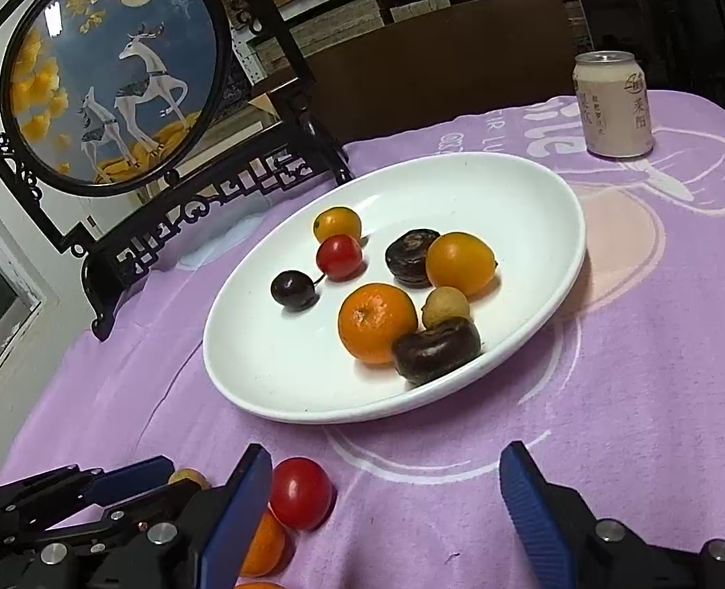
### At which pixel can you see a drink can, and how far away, in cm? Answer "None" if you can't see it.
613,107, 26.5 centimeters

### What's the depth of the white plate at pixel 536,201 in this frame? Answer "None" if you can't see it.
About 25.1 centimeters

### At which pixel can you see a tomato, and how far away, in cm? Answer "None" if you can't see it.
301,491, 15.9 centimeters

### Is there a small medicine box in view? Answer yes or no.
No

### In this picture, how far from the camera is the spot at pixel 82,217?
About 120.0 centimeters

### whats closer to the camera the round deer painting at pixel 119,74 or the spot at pixel 452,250
Answer "None" if you can't see it.
The spot at pixel 452,250

